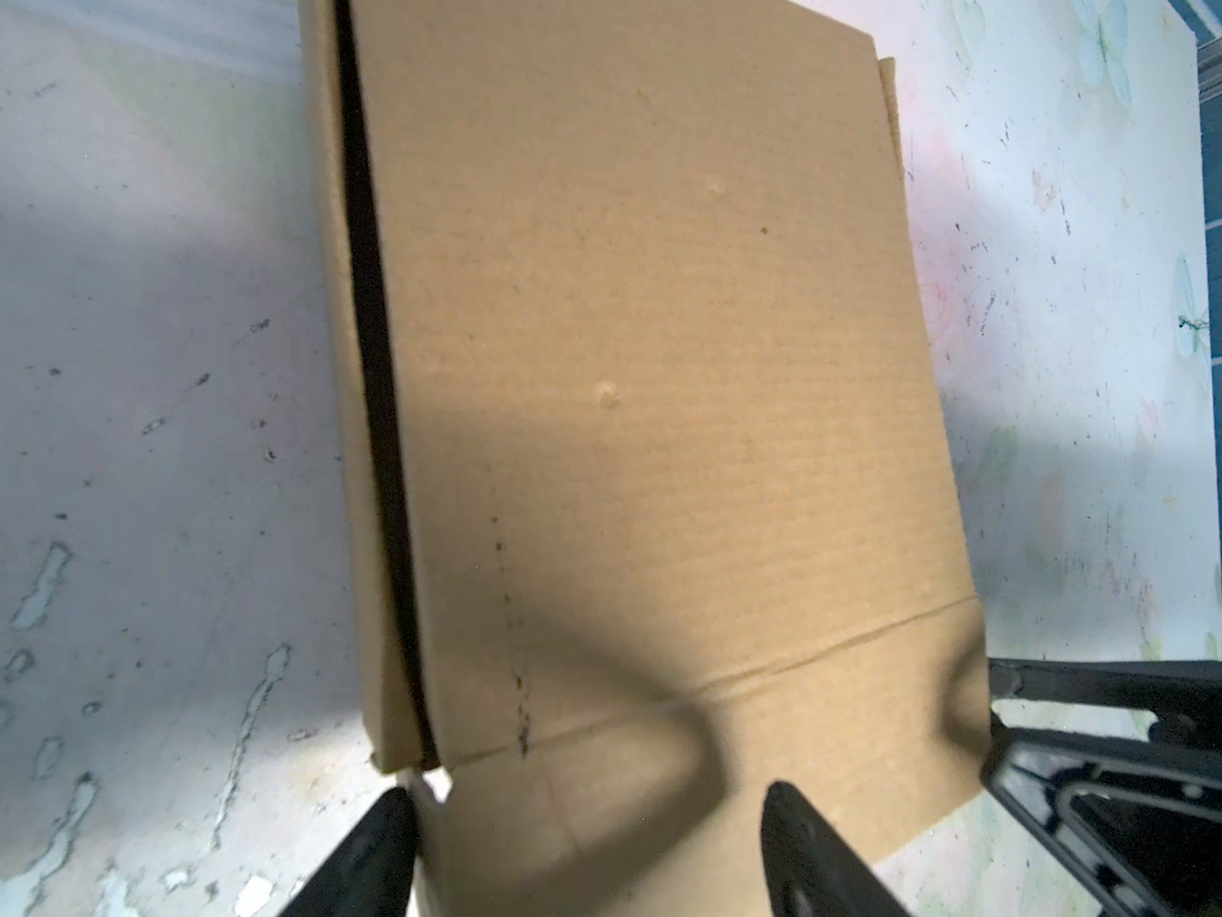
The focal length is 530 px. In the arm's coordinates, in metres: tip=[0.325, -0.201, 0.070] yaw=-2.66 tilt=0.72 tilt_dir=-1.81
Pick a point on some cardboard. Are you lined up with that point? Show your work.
Cardboard: at (656, 529)
Where the gripper would land if lowered vertically: (582, 810)
Error right in the picture ~ 0.014 m
Error up in the picture ~ 0.047 m
Picture right, in the arm's axes = (cos(yaw), sin(yaw)) = (cos(-2.66), sin(-2.66)) = (-0.886, -0.463)
Picture up, in the arm's axes = (-sin(yaw), cos(yaw)) = (0.463, -0.886)
Move = error right * picture right + error up * picture up = 0.014 * (-0.886, -0.463) + 0.047 * (0.463, -0.886) = (0.009, -0.048) m
Target = tip + move = (0.325, -0.201) + (0.009, -0.048) = (0.334, -0.249) m
Distance to move = sqrt(0.009**2 + (-0.048)**2) = 0.049 m
Lined up (within 0.02 m)? 0.049 >= 0.02, so no
